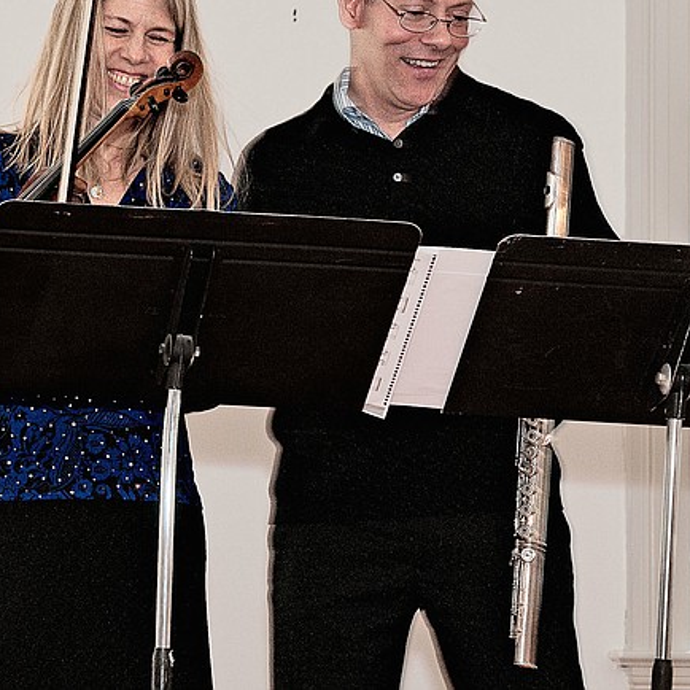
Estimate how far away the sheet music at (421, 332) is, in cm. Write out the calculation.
Opposite edges: (440, 247), (383, 418)
Actual size ≈ 21.3 cm
Size in pixels = √((440 − 383)² + (418 − 247)²) = 180 px
Focal length ≈ 3410 px
Distance from the camera = focal length × actual size ÷ size in pixels = 3410 × 21.3 ÷ 180 = 403.5 cm
